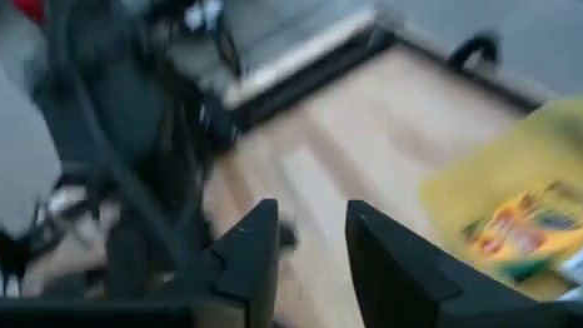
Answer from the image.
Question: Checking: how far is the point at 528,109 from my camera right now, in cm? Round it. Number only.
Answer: 48

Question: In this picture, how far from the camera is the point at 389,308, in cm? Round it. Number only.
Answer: 8

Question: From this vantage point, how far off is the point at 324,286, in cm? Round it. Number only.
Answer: 43

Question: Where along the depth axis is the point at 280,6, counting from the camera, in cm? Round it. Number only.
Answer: 332

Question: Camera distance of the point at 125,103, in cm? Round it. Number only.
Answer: 22

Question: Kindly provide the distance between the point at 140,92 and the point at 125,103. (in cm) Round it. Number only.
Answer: 1

